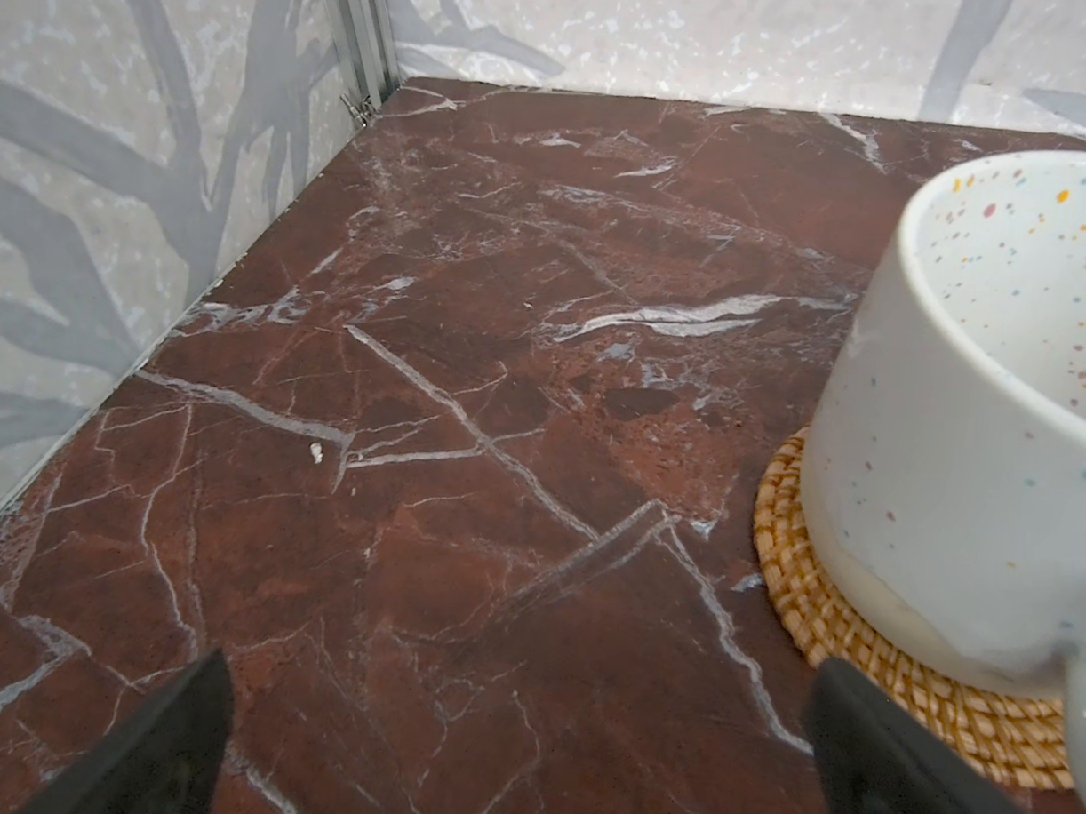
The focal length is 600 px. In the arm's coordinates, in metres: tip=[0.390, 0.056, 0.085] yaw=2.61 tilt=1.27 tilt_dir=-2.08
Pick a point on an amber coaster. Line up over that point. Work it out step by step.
Amber coaster: at (1010, 734)
Going straight down, the gripper lands at: (534, 812)
Gap right in the image ≈ 0.119 m
Gap up in the image ≈ 0.011 m
Image right, in the arm's axes = (cos(yaw), sin(yaw)) = (cos(2.61), sin(2.61)) = (-0.862, 0.507)
Image up, in the arm's axes = (-sin(yaw), cos(yaw)) = (-0.507, -0.862)
Move = gap right × image right + gap up × image up = 0.119 × (-0.862, 0.507) + 0.011 × (-0.507, -0.862) = (-0.108, 0.051) m
Goal = tip + move = (0.390, 0.056) + (-0.108, 0.051) = (0.282, 0.107) m
Length of the move = √((-0.108)² + 0.051²) = 0.119 m
Lined up before moving (within 0.02 m)? 0.119 ≥ 0.02, so no
